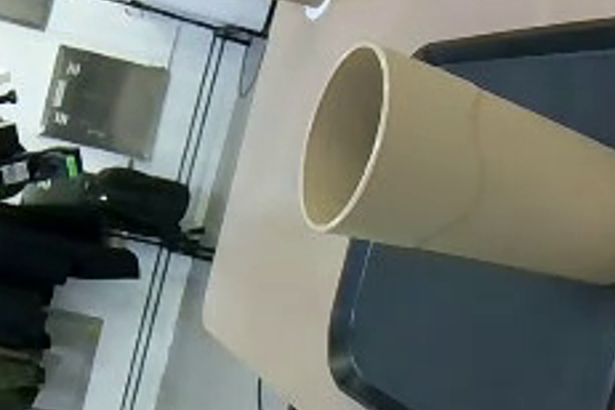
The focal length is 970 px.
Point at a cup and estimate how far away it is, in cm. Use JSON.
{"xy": [419, 158], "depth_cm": 38.1}
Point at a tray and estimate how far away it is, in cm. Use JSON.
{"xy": [491, 363], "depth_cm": 55.3}
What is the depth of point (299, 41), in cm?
100.3
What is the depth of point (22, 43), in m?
4.10
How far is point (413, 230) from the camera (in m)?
0.41
